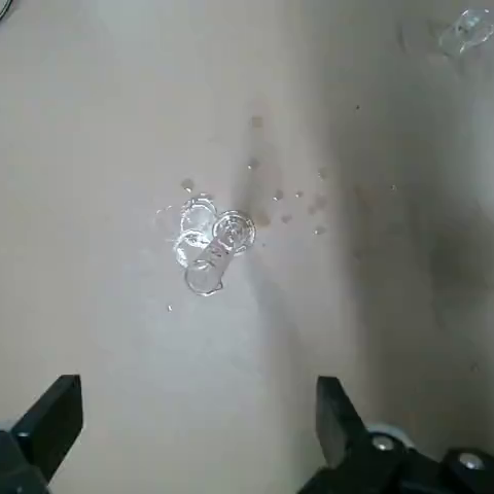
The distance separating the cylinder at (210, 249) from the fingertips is 0.420 metres.
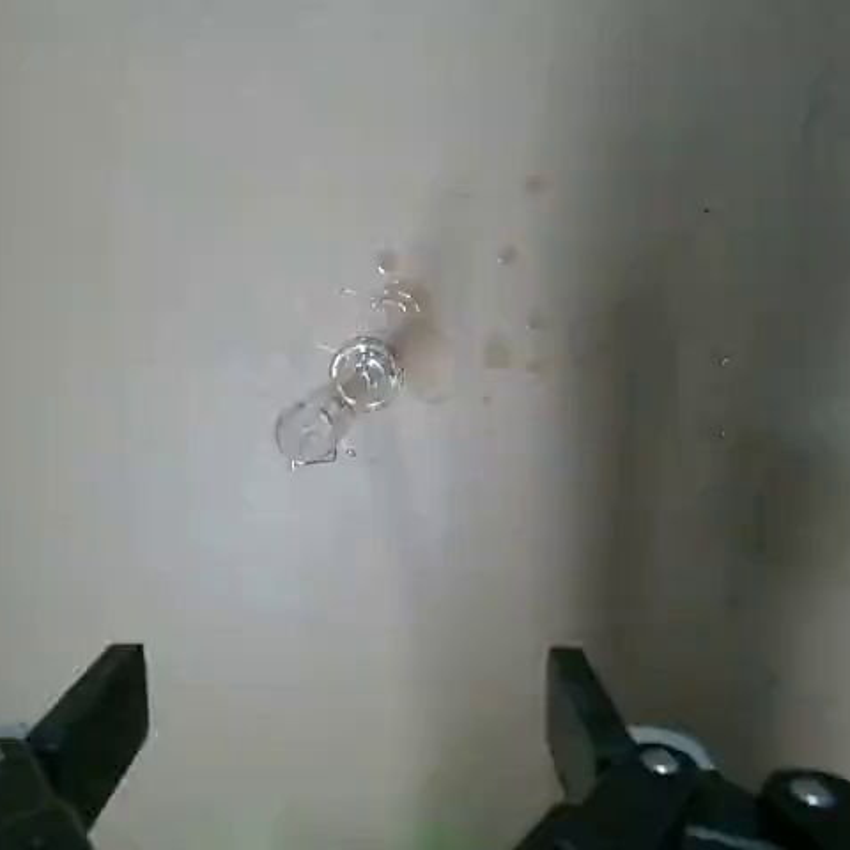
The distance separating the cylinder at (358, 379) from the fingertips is 0.417 metres.
